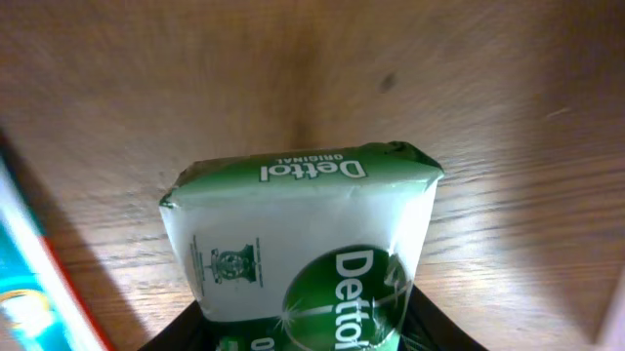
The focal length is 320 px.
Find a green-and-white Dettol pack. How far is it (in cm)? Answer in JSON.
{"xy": [296, 225], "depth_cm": 5.6}
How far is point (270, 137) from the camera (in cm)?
10.6
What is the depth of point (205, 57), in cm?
9.5
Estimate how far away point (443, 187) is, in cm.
11.6
